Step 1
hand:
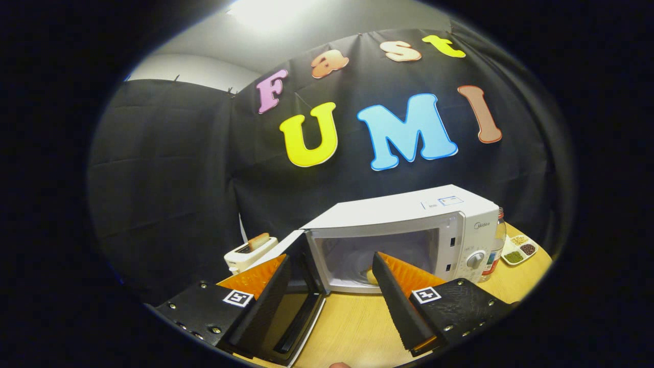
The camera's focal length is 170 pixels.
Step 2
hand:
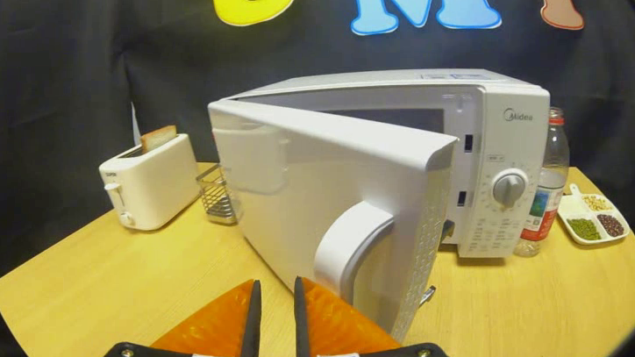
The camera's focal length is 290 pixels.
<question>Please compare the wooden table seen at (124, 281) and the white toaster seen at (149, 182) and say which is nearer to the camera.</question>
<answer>Pretty sure it's the wooden table.</answer>
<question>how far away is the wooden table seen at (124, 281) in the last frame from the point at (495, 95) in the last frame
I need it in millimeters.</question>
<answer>roughly 564 mm</answer>
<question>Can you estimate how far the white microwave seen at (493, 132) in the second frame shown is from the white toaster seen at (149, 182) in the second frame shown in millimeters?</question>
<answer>Close to 540 mm.</answer>
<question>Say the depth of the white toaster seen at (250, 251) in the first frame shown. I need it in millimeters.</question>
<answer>Its depth is about 430 mm.</answer>
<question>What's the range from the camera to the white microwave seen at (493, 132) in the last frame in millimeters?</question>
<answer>About 239 mm from the camera.</answer>
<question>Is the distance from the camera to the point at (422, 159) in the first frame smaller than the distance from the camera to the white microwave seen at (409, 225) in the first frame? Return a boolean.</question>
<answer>False</answer>
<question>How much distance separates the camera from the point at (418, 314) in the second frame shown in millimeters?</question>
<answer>The point at (418, 314) in the second frame shown sits about 268 mm away.</answer>
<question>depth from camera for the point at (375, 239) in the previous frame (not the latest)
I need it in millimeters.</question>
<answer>Depth: 523 mm.</answer>
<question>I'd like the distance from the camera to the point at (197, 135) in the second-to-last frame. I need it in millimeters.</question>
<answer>717 mm.</answer>
